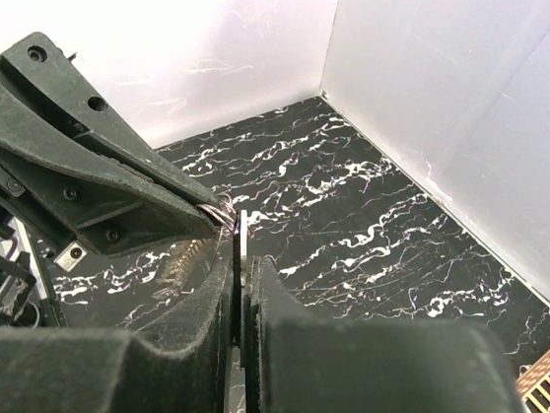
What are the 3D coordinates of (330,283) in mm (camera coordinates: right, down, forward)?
(94, 130, 655)

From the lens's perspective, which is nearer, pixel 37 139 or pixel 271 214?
pixel 37 139

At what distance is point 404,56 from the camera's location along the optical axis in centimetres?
78.5

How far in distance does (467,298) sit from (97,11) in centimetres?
76.7

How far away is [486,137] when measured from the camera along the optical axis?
27.70 inches

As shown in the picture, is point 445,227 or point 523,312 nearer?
point 523,312

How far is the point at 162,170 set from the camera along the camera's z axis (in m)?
0.17

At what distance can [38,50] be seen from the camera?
0.18 m

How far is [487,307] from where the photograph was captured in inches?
25.91

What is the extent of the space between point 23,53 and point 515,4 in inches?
26.94

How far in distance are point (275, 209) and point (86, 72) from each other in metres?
0.41

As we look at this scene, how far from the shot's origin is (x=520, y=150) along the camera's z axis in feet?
2.17

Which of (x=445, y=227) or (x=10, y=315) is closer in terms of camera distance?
(x=10, y=315)

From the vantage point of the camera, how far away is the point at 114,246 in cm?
19.9

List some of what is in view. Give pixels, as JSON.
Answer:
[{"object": "flat key", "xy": [238, 238]}]

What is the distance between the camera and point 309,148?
866 mm

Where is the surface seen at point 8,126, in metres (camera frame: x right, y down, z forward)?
(-0.111, -0.033, 0.158)

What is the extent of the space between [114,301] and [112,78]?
15.42 inches
